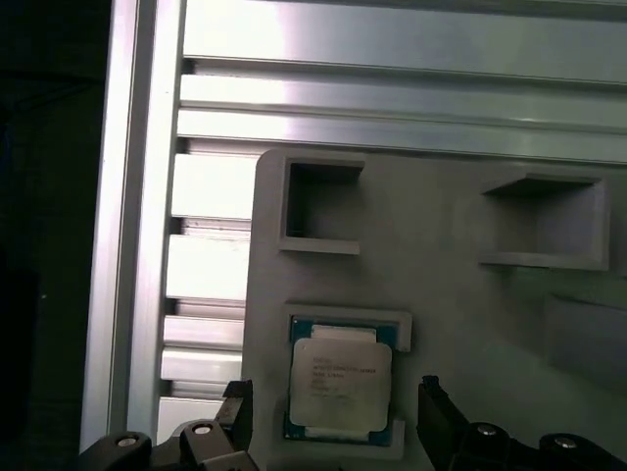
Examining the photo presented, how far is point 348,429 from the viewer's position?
0.558ft

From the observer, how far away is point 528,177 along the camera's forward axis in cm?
14.8

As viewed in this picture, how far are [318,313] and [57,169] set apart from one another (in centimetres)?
112.7

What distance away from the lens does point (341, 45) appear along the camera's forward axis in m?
0.193

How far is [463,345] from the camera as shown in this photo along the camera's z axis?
18.2 centimetres

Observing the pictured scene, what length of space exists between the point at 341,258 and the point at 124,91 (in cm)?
13.5

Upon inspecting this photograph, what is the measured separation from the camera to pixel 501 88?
0.634ft

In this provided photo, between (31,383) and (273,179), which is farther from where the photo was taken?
(31,383)

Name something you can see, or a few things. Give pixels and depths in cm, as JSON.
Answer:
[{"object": "cpu", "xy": [341, 381], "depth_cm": 16.8}, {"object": "grey fixture plate", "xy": [441, 294], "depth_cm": 18.3}]

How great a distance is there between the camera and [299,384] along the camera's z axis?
168 millimetres

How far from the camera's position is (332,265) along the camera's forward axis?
0.602 ft

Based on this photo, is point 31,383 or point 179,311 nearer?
point 179,311

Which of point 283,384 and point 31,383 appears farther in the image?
point 31,383

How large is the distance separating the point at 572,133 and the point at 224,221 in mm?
179

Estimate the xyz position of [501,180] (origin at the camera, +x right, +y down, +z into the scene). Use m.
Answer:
(0.081, -0.025, 0.166)

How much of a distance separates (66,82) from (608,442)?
4.154 ft

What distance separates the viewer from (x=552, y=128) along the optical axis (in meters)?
0.192

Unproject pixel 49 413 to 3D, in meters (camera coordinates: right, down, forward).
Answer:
(-0.693, 0.460, 1.017)
